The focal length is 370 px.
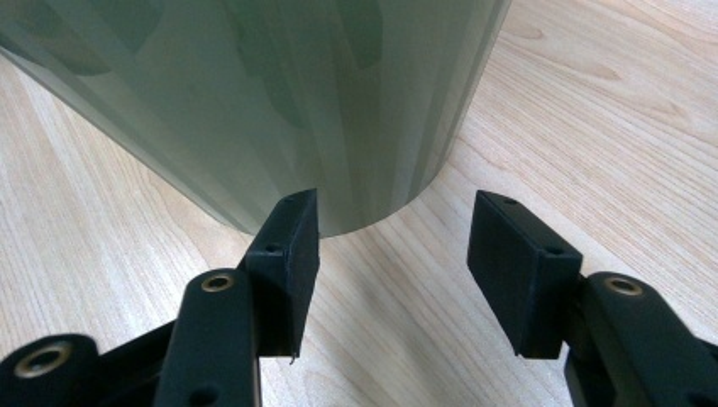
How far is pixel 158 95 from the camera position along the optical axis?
90 millimetres

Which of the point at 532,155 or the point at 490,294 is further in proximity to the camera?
the point at 532,155

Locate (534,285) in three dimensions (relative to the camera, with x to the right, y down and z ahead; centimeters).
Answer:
(3.5, 1.6, 7.3)

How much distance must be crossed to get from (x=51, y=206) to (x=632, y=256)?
0.919ft

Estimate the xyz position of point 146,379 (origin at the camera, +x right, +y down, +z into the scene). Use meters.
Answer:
(-0.035, 0.029, 0.060)

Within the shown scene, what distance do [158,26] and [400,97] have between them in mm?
63

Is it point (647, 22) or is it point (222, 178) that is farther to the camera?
point (647, 22)

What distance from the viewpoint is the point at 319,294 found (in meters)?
0.158

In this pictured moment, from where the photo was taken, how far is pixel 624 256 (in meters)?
0.156

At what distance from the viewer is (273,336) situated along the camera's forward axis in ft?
0.247

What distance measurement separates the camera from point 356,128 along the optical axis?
0.111 m

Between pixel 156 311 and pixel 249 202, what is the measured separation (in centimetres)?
7.7

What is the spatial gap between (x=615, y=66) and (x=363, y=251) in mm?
181

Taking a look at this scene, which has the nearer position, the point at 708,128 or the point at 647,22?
the point at 708,128

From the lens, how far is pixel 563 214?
16.8 cm

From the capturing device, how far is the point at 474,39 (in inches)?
4.26

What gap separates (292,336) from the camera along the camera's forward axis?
75mm
